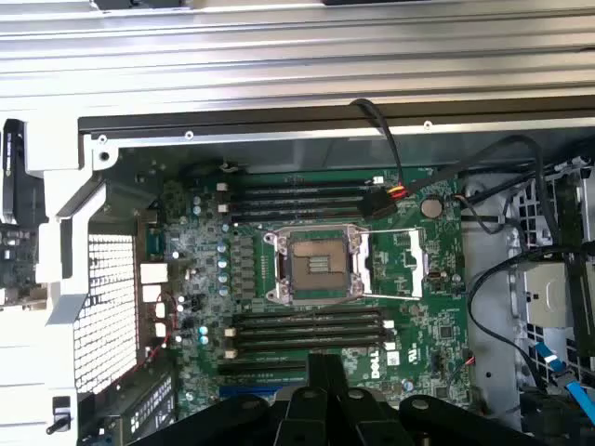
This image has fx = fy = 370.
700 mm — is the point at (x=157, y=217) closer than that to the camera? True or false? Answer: True
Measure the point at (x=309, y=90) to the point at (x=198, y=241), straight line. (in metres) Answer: 0.194 m
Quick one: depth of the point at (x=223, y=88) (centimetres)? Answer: 38.4 cm
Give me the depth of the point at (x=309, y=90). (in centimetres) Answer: 38.4 cm
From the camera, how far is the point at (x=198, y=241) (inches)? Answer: 14.3 in
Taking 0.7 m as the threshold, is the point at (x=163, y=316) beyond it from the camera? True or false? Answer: False
